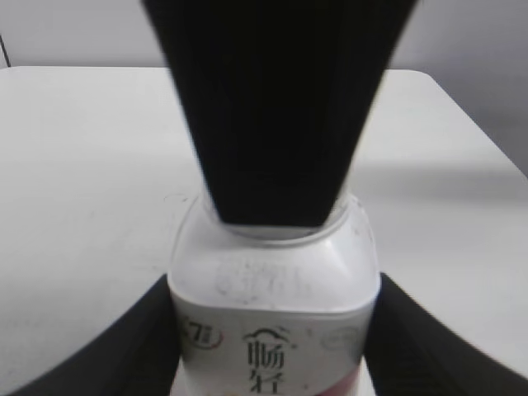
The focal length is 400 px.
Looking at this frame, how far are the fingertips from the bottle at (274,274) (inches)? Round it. About 1 inch from the bottle at (274,274).
